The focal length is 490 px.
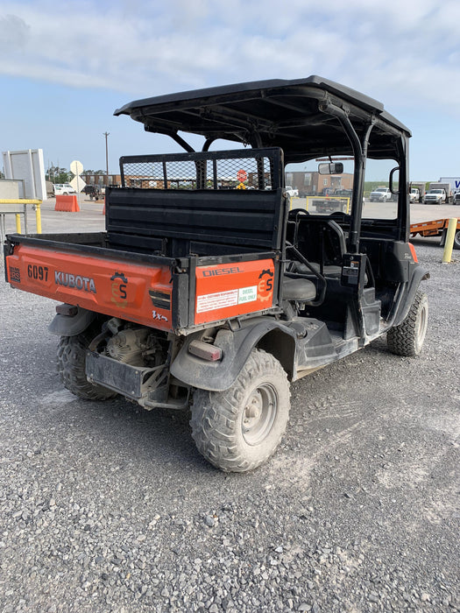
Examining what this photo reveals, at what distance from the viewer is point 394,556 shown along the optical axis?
242 cm

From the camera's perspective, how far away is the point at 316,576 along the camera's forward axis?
227 centimetres

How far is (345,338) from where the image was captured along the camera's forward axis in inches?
161

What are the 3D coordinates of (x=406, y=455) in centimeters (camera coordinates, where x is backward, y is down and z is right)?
(-337, 104, 123)

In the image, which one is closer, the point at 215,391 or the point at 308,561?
the point at 308,561

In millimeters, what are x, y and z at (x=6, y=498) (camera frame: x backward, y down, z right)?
(-2744, 1086, -1261)

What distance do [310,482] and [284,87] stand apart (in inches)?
95.7

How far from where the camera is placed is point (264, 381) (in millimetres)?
3025

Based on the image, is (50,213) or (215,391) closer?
(215,391)

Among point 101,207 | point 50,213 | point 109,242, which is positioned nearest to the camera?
point 109,242

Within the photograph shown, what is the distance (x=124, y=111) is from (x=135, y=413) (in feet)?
7.90

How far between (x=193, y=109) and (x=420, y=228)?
13.7 metres

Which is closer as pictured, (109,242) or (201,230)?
(201,230)

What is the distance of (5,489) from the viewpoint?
2828 mm

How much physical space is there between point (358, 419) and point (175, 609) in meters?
2.24

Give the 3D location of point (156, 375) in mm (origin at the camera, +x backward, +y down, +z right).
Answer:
(-3082, 436, -467)

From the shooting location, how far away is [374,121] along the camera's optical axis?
377 cm

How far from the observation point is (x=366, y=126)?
385 centimetres

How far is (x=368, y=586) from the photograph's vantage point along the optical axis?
7.29 feet

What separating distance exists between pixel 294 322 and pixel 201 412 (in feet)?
3.79

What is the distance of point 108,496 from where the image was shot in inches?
110

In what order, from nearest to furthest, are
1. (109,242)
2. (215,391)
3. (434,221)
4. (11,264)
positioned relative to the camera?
1. (215,391)
2. (11,264)
3. (109,242)
4. (434,221)

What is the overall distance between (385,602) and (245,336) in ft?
4.85
